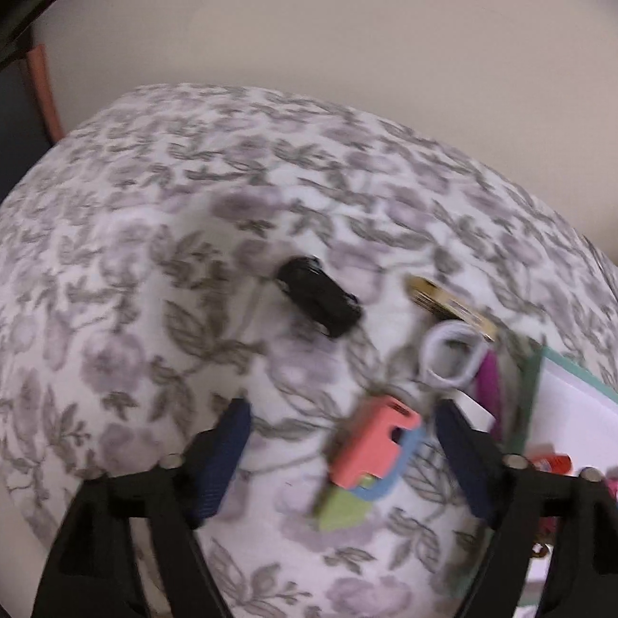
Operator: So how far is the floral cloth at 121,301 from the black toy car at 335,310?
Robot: around 19 cm
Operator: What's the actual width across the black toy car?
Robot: around 3 cm
